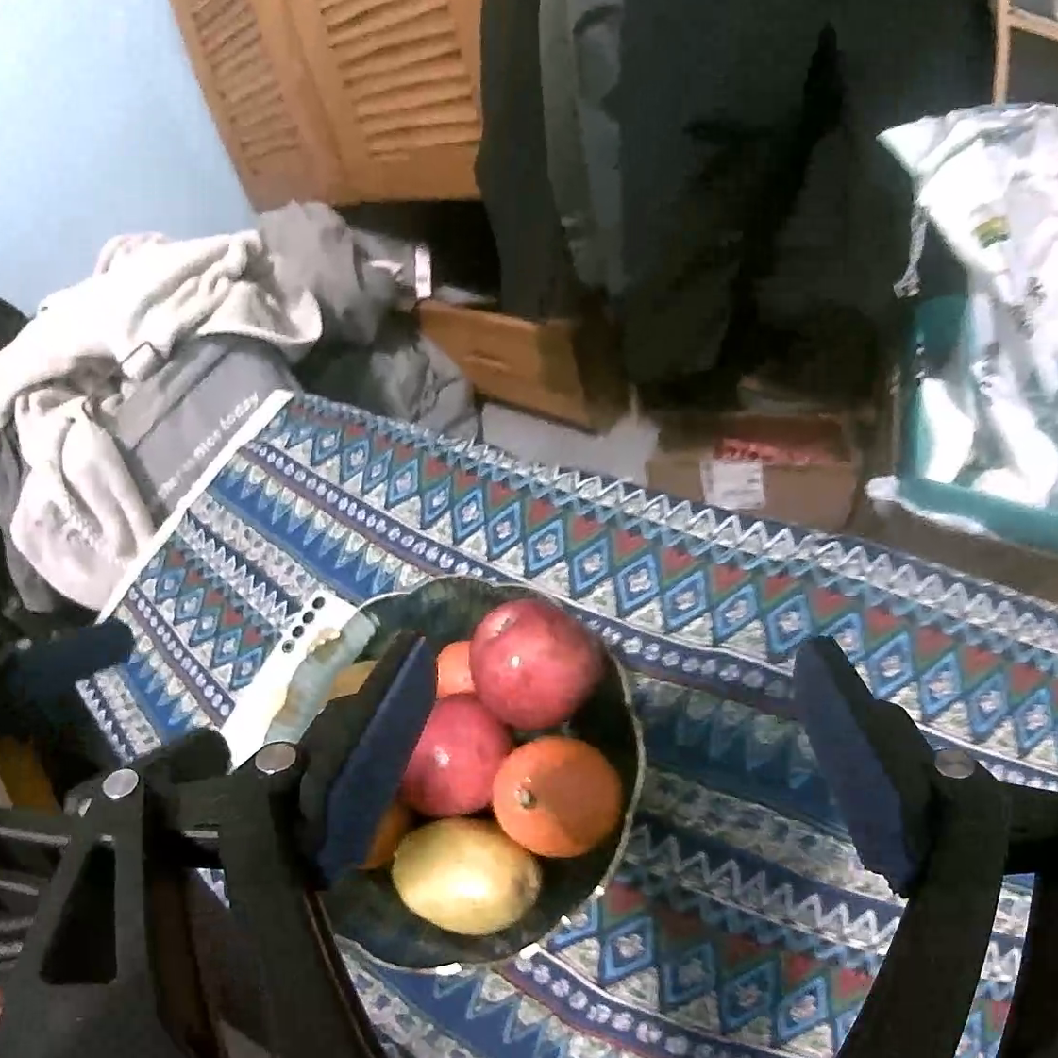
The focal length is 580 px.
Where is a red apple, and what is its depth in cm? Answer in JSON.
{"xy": [534, 661], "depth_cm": 27.0}
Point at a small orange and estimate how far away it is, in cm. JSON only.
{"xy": [555, 797], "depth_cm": 24.4}
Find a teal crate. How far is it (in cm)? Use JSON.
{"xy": [938, 328], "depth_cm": 50.0}
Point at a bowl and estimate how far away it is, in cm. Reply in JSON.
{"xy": [445, 610], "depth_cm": 37.7}
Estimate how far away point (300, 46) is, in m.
0.565
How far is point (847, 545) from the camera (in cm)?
35.4
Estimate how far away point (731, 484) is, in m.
0.707
